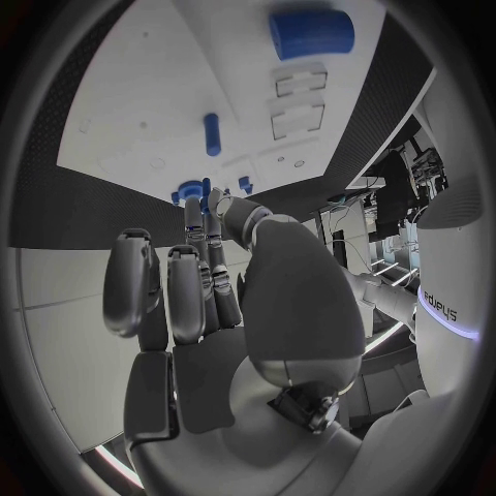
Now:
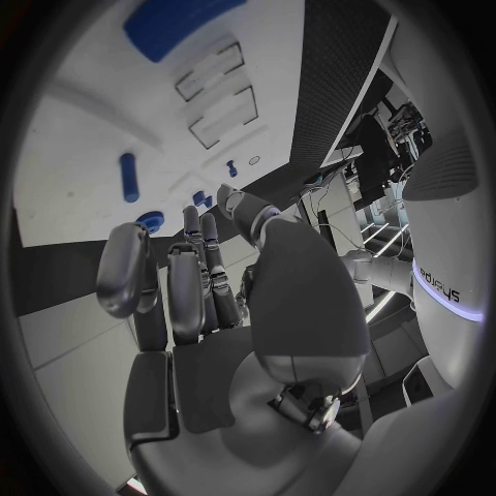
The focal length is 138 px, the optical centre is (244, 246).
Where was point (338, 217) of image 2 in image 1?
[355, 241]
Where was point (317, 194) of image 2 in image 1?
[337, 214]
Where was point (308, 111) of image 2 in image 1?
[351, 135]
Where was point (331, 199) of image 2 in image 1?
[349, 223]
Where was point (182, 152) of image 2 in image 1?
[251, 134]
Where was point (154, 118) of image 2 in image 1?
[245, 96]
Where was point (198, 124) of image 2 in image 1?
[279, 117]
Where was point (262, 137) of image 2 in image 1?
[312, 147]
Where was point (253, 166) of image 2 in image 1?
[296, 169]
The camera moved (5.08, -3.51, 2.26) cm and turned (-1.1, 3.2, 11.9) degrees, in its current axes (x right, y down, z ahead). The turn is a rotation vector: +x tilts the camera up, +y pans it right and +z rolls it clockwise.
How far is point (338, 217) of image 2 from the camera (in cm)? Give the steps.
In image 1: (355, 241)
Lens distortion: too large to triangulate
Estimated depth ≈ 114.8 cm
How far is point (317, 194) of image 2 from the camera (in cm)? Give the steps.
In image 1: (337, 214)
Lens distortion: too large to triangulate
Estimated depth ≈ 114.4 cm
